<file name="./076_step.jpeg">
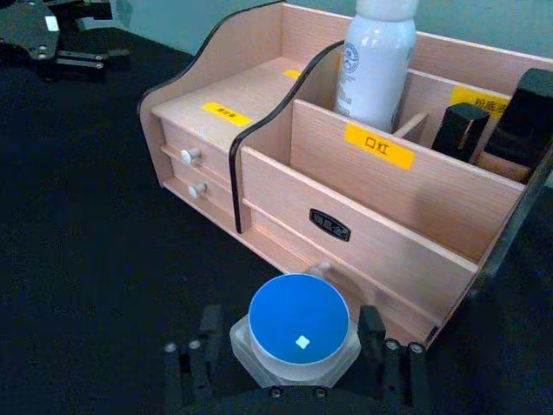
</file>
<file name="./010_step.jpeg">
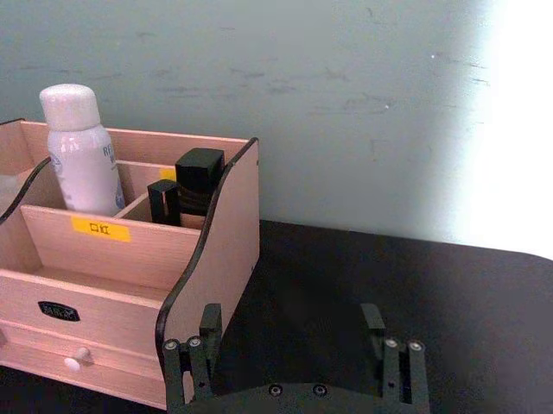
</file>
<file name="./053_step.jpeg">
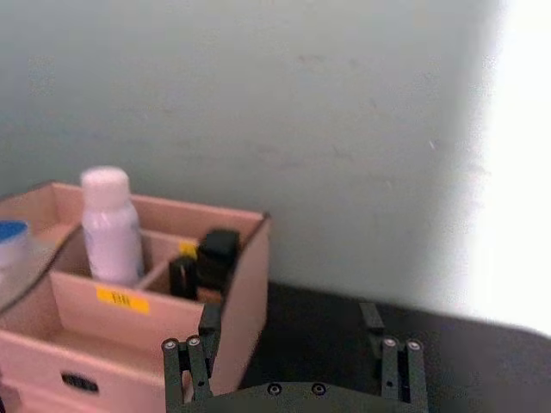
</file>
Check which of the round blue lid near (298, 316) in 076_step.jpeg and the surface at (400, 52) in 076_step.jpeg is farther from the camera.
The surface at (400, 52) in 076_step.jpeg is the more distant one.

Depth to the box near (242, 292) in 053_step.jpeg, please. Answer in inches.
I'd estimate 11.4 in.

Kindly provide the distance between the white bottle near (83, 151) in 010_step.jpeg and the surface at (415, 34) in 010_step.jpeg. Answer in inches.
Estimated: 12.5 in.

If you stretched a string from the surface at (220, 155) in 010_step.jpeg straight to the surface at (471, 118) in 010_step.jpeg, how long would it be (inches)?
Just about 10.7 in.

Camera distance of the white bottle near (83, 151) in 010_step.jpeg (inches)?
Around 9.9 in.

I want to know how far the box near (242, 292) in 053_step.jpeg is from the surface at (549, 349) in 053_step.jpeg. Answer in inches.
That's roughly 13.7 in.

